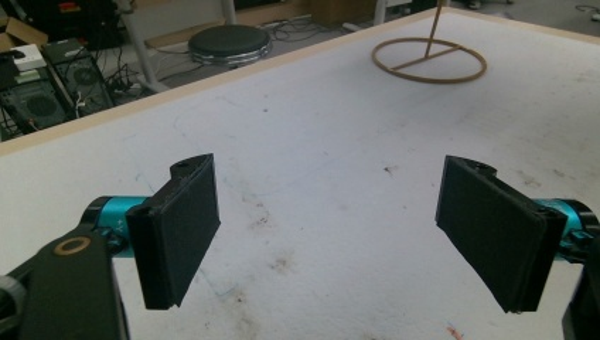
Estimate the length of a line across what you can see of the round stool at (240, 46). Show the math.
Actual size ~ 30.6 cm
Opposite edges: (188, 46), (270, 46)
Apparent size = 270 - 188 = 82 px
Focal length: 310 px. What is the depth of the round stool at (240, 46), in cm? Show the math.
Depth = focal length * actual size / apparent size = 310 * 30.6 / 82 = 115.7 cm
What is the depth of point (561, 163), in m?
0.273
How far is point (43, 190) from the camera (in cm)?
26.2
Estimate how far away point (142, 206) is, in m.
0.069
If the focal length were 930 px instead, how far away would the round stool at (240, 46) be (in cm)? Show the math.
Depth = focal length * actual size / apparent size = 930 * 30.6 / 82 = 347.0 cm
